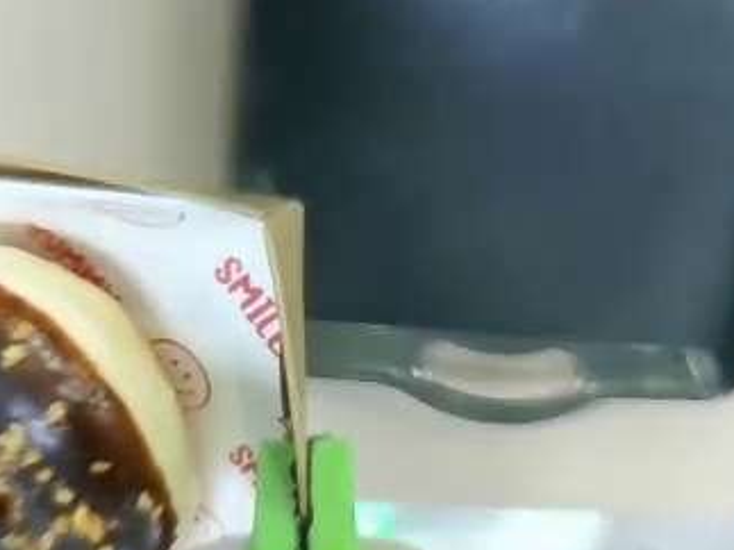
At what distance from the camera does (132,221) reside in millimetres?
140

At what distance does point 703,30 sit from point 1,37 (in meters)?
0.329

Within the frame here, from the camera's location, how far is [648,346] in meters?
0.433

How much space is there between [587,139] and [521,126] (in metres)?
0.033

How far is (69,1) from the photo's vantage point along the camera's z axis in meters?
0.343

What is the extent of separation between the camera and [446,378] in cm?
42.9

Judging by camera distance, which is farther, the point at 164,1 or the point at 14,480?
the point at 164,1

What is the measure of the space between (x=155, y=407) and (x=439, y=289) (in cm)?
27.7

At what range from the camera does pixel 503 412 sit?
42.0 cm

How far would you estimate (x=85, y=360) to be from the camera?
131 millimetres

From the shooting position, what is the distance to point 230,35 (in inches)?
13.94

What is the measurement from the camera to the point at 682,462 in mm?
479

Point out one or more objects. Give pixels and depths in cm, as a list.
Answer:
- donut [3,430]: 13.9 cm

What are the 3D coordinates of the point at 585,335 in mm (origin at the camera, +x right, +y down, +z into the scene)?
(116, 32, 428)

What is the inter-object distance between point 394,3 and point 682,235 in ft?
0.617

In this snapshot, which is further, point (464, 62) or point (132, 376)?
point (464, 62)

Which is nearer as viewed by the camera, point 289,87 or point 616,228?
point 289,87

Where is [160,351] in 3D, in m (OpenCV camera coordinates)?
(-0.039, 0.014, 0.151)
